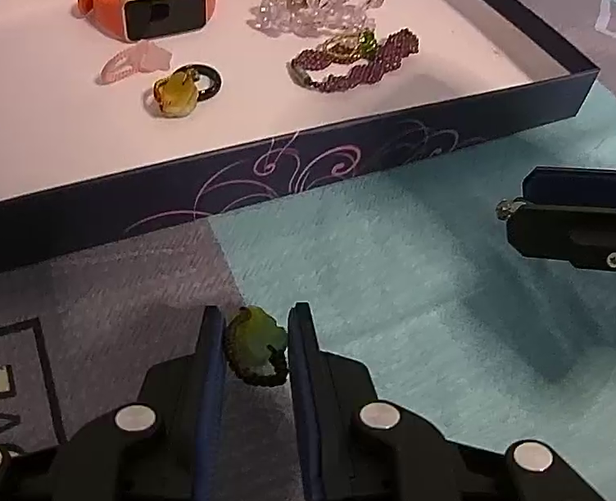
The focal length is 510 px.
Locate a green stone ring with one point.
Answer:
(256, 357)

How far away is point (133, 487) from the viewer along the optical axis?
0.225ft

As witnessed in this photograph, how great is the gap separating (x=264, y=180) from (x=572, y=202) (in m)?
0.107

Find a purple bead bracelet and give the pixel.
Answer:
[355,61]

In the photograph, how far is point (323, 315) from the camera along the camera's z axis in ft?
0.507

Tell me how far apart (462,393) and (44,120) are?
0.185 metres

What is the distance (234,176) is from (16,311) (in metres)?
0.082

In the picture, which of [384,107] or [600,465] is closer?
[600,465]

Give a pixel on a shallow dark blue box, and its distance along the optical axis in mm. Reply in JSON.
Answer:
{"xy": [249, 189], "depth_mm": 164}

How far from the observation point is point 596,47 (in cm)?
29.0

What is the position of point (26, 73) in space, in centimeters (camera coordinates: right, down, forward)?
(-12.9, -8.0, 19.6)

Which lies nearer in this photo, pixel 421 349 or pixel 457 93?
pixel 421 349

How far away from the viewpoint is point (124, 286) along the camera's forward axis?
0.487ft

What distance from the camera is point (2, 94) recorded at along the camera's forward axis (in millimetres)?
186

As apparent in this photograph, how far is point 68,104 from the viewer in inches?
7.39

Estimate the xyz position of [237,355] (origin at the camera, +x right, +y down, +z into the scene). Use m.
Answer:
(-0.017, 0.026, 0.123)

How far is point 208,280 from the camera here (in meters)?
0.155

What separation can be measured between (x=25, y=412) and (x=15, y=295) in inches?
1.56

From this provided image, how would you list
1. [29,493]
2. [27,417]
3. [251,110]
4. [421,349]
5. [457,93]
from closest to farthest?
1. [29,493]
2. [27,417]
3. [421,349]
4. [251,110]
5. [457,93]

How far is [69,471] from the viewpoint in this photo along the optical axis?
6.5 cm

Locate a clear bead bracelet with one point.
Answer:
(314, 7)
